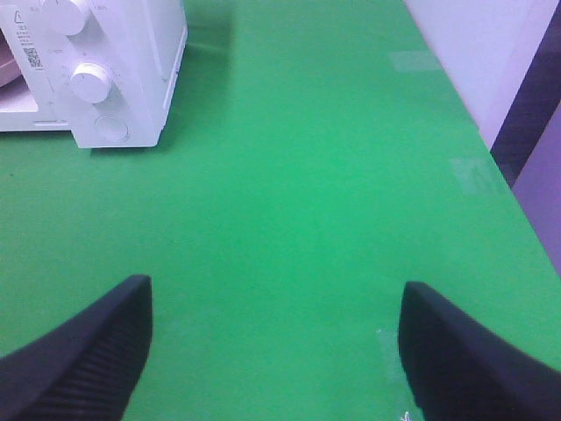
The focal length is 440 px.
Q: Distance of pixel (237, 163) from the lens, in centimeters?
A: 52.2
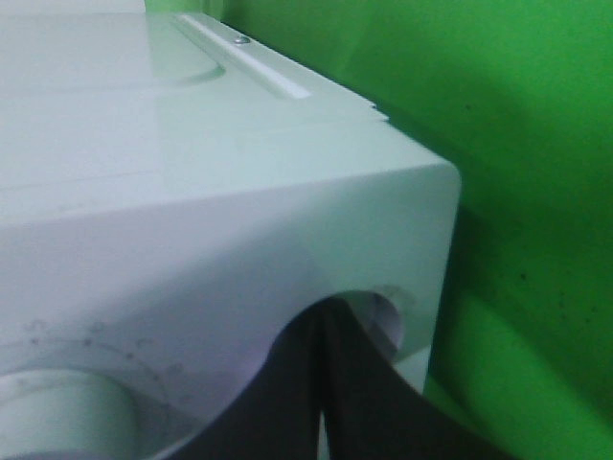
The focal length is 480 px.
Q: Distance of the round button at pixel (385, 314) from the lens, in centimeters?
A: 11.6
